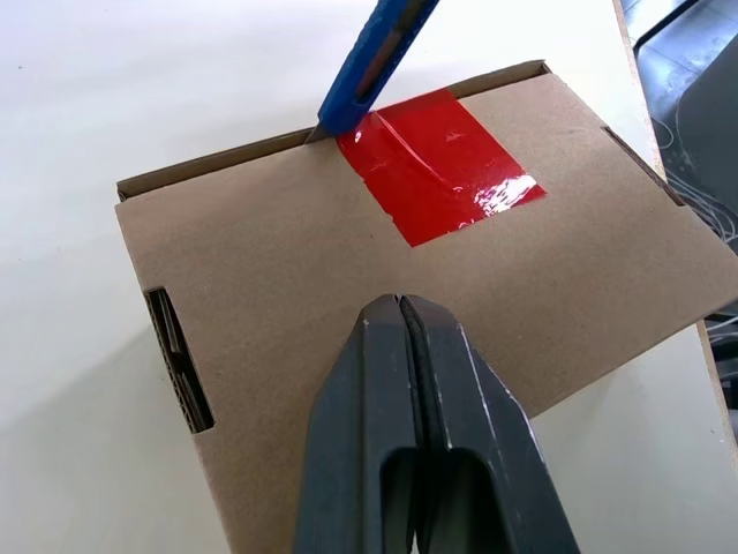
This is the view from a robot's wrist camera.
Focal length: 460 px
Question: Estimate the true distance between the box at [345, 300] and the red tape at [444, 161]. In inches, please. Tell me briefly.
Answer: Straight line: 2.1 inches.

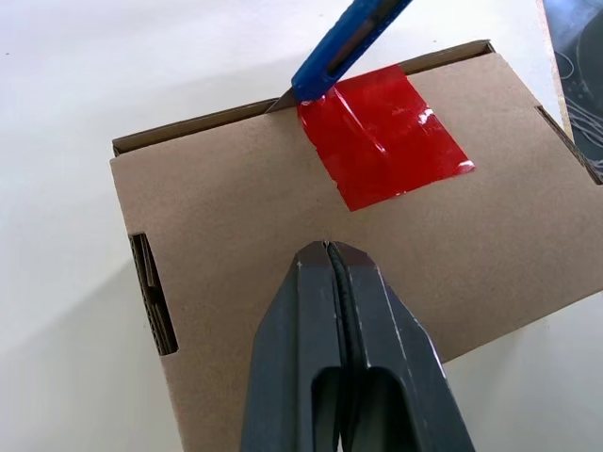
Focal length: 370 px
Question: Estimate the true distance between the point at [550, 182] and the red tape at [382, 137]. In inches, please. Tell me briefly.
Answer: Straight line: 2.1 inches.

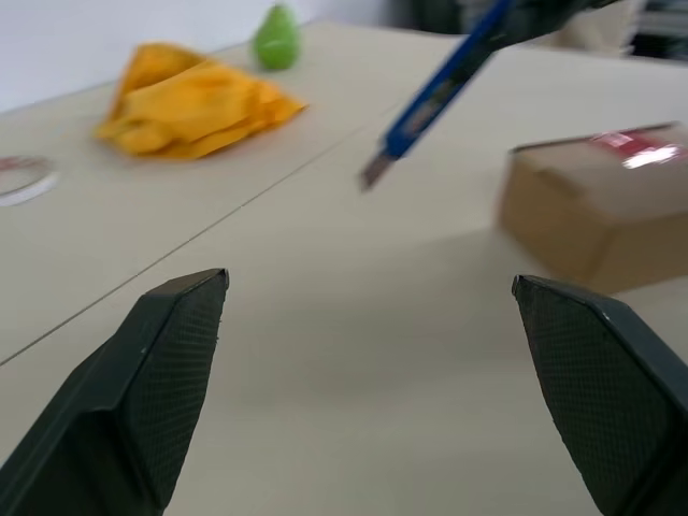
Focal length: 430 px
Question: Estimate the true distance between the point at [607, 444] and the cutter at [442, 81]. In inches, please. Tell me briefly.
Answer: Straight line: 5.9 inches.

